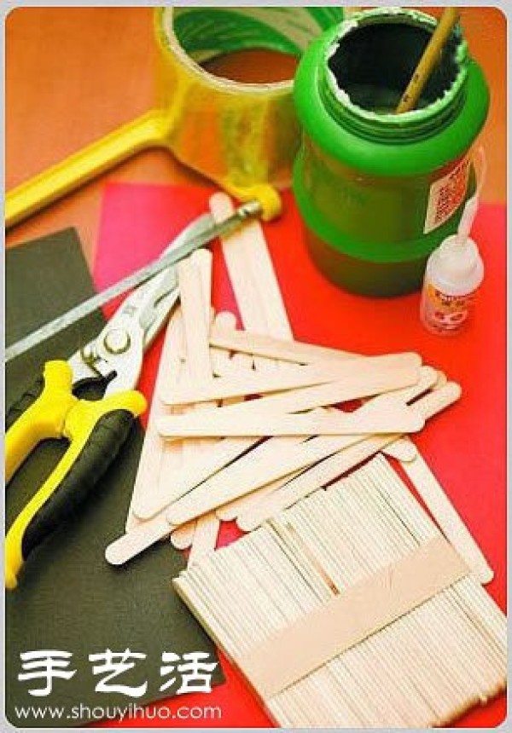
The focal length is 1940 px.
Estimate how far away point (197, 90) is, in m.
0.940
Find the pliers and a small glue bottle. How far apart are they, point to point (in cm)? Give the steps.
Pliers: pixel (82, 416), depth ≈ 88.9 cm
Small glue bottle: pixel (453, 278), depth ≈ 89.9 cm
Difference across the image ≈ 18.3 cm
Depth difference = 89.9 − 88.9 = 1.0 cm
Straight-line distance = √(difference across the image² + depth difference²) = √(18.3² + 1.0²) = 18.3 cm
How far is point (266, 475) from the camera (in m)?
0.897
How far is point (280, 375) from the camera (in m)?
0.922
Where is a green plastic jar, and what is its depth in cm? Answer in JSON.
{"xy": [383, 150], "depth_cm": 86.7}
